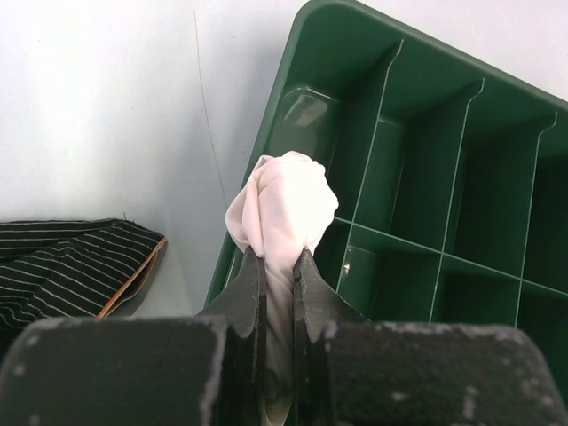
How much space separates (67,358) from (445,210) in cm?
21.6

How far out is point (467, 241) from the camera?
272 millimetres

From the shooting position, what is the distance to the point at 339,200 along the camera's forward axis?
8.77 inches

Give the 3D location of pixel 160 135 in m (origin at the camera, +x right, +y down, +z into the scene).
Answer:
(-0.087, -0.055, 0.237)

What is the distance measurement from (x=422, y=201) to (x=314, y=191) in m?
0.123

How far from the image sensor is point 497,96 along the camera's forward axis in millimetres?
229

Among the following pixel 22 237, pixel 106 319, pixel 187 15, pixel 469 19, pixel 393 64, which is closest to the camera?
pixel 106 319

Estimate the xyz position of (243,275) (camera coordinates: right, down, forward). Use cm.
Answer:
(-1.4, 1.9, 10.8)

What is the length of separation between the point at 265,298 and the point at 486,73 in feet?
0.684

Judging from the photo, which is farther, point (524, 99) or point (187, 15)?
point (187, 15)

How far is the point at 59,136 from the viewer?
22.2 cm

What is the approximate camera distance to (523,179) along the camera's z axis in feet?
0.784

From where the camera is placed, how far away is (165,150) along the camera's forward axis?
0.237 metres

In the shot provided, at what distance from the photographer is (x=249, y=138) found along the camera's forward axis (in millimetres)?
253

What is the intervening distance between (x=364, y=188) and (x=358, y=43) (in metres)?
0.103

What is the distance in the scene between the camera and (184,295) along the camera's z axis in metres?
0.228

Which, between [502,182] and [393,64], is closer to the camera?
[393,64]
